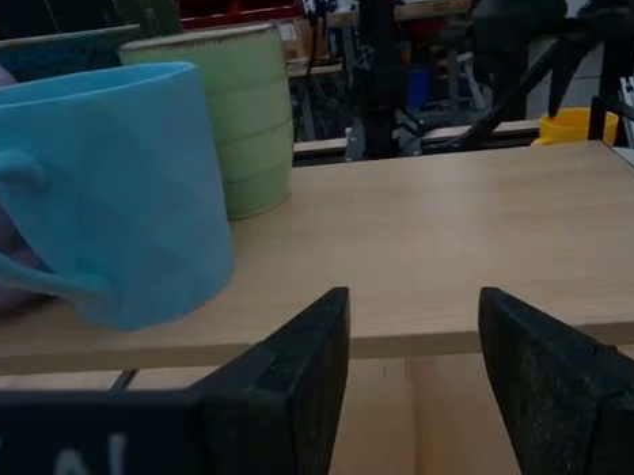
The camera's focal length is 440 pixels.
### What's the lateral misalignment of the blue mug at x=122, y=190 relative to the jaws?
4 in to the left

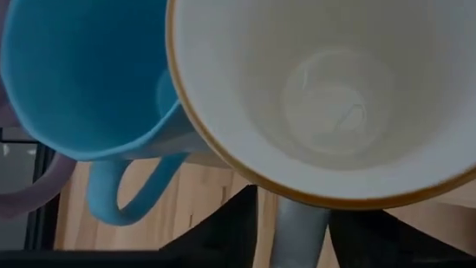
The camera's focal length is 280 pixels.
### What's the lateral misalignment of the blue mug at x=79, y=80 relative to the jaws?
4 in to the left

